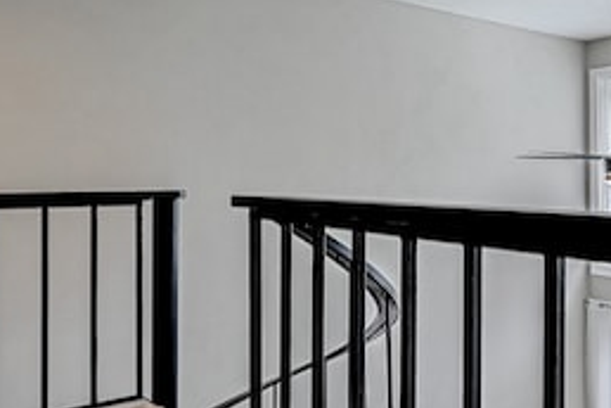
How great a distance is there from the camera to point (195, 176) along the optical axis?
12.7 feet

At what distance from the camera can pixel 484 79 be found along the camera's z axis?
515 cm

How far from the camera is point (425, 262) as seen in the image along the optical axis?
4.78 metres

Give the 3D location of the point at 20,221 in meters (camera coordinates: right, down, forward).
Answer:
(-1.33, 0.06, 3.35)

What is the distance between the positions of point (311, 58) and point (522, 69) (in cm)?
207

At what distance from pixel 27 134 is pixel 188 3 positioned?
1.12 meters

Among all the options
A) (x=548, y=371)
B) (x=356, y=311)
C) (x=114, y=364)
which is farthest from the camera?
(x=114, y=364)

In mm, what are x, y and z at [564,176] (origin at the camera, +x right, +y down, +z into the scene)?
(2253, -250, 5745)

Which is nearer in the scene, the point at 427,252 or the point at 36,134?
the point at 36,134

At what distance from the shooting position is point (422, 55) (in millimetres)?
4795

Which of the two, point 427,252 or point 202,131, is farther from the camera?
point 427,252

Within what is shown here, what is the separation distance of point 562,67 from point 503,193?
1.31 m

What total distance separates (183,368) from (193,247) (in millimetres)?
643

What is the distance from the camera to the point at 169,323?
289 centimetres

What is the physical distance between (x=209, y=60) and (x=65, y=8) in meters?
0.81

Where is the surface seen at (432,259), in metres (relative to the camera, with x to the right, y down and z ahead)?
(0.91, 0.37, 4.83)

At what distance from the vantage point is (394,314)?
339 centimetres

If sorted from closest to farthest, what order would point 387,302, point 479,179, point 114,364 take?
1. point 387,302
2. point 114,364
3. point 479,179

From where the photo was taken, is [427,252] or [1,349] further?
[427,252]

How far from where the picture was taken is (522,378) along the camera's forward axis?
544cm

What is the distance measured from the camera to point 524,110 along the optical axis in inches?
213

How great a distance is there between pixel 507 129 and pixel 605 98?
1.11m

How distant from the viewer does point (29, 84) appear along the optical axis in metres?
3.36
